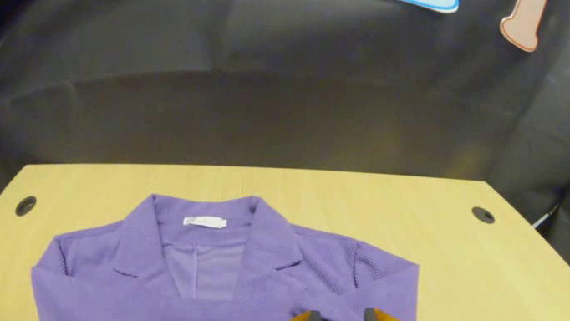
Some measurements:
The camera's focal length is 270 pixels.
Compare pixel (365,182) with pixel (155,193): which one is closer to the camera? pixel (155,193)
Next, the distance between pixel (296,85) and pixel (155,193). Report lengths in millimeters. about 307 mm
How far is pixel (229,25) to pixel (365,182)? Report lengths in millimeters. about 406 mm
Now find how far pixel (351,183) is from pixel (362,84). Report lengths in millimeters. about 206 mm
please estimate depth for pixel (362,84)
Report lengths in millimeters. about 434 mm
Does pixel (296,85) lie beyond 200 mm of the camera? yes
What depth does the camera see pixel (229,25) at? Report lengths in millimeters. about 388 mm
